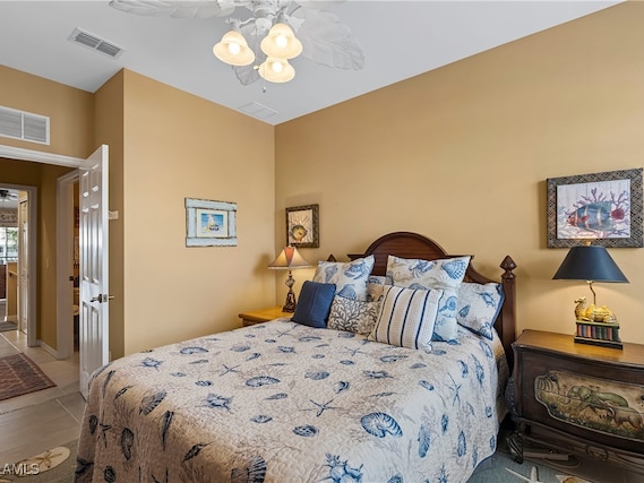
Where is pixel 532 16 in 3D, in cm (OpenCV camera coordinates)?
(137, -147, 214)

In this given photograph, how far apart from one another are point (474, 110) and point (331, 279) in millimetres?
1742

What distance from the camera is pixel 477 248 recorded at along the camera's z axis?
8.29 ft

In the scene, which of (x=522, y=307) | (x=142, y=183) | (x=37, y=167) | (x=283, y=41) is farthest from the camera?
(x=37, y=167)

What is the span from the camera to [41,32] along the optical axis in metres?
2.26

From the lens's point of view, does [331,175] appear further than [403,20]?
Yes

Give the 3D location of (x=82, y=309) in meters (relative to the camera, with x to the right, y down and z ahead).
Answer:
(-2.23, 0.63, 3.07)

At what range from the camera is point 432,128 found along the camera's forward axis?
9.07ft

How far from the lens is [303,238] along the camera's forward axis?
364 cm

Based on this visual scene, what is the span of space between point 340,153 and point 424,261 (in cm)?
154

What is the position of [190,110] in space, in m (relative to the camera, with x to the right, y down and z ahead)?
(-1.25, -1.25, 3.15)

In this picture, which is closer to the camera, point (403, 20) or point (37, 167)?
point (403, 20)

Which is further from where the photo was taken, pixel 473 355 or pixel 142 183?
pixel 142 183

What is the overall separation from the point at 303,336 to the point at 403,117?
2071 mm

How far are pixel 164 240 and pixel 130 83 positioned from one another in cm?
132

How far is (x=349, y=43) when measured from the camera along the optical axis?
5.44 ft

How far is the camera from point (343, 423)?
1115mm

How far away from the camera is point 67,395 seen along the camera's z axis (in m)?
3.03

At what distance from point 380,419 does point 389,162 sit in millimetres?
2332

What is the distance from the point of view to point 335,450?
3.19 ft

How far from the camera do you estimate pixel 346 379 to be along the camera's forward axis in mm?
1510

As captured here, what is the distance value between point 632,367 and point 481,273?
3.32 feet

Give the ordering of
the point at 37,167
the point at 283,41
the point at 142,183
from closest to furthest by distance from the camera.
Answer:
the point at 283,41, the point at 142,183, the point at 37,167
